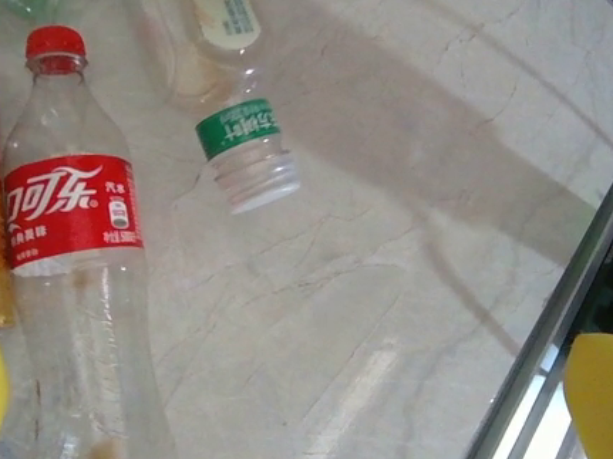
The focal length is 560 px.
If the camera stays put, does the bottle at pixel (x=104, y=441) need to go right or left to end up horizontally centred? right
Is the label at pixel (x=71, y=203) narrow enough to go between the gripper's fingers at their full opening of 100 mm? yes
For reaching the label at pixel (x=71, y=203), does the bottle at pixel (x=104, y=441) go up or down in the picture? up
